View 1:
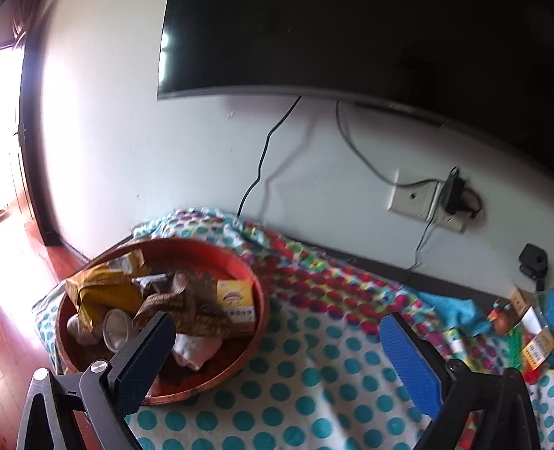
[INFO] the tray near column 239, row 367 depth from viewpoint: 22.3 centimetres
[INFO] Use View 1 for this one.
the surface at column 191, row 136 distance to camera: 56.1 centimetres
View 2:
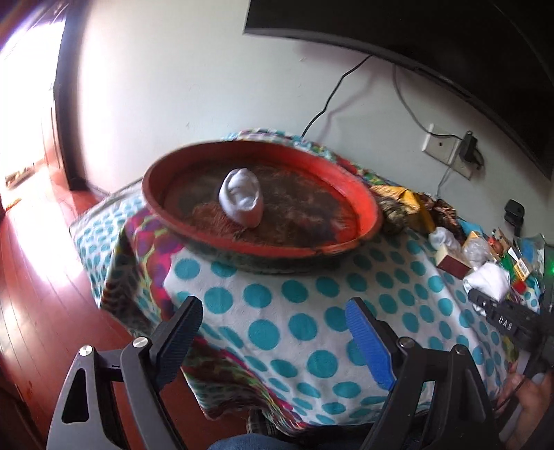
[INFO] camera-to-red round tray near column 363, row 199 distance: 30.2 centimetres
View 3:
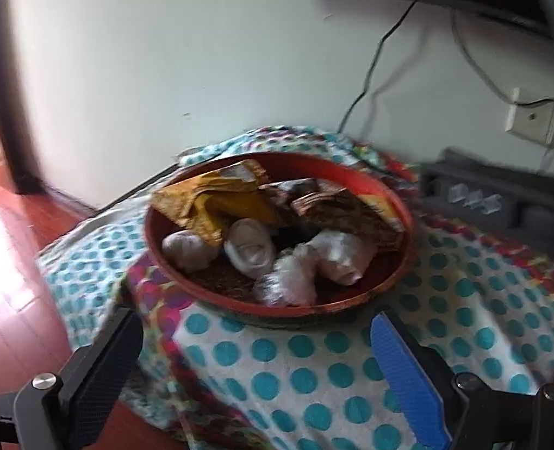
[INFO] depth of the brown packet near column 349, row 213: 32.3 centimetres
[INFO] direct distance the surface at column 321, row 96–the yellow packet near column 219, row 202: 40.2 centimetres
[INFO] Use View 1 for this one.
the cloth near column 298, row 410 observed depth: 21.0 centimetres
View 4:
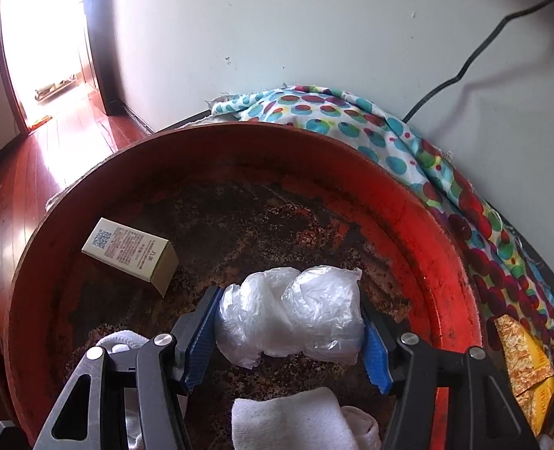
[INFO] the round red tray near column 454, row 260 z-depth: 14.3 centimetres
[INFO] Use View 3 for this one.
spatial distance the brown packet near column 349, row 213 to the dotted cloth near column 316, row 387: 16.5 centimetres
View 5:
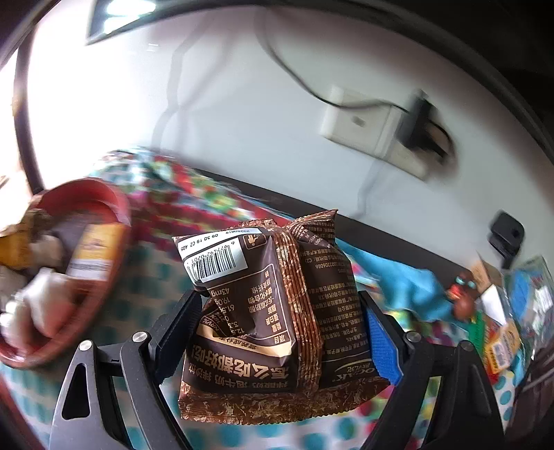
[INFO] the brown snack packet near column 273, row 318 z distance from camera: 8.4 centimetres
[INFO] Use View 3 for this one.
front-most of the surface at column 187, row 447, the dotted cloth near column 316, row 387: the dotted cloth near column 316, row 387
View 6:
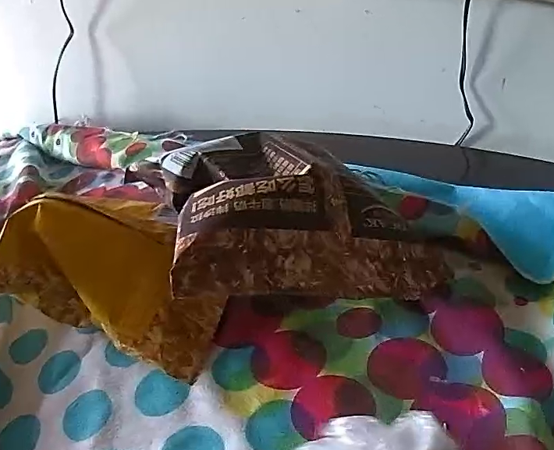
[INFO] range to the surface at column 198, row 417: 16.3 centimetres
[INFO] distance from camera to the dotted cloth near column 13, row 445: 16.6 centimetres
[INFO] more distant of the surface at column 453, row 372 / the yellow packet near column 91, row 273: the yellow packet near column 91, row 273
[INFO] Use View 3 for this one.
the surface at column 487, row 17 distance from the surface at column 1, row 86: 215.1 centimetres
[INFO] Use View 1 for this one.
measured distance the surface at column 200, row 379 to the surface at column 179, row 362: 3.2 centimetres
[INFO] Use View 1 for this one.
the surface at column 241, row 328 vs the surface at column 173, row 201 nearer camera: the surface at column 241, row 328
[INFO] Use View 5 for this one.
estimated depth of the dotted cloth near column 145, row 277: 19.8 centimetres
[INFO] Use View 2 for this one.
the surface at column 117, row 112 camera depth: 70.5 centimetres
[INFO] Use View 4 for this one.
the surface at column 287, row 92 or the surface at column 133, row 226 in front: the surface at column 133, row 226
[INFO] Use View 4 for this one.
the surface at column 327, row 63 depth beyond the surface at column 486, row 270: 14.5 centimetres
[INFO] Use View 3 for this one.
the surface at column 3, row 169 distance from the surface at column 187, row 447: 192.4 centimetres
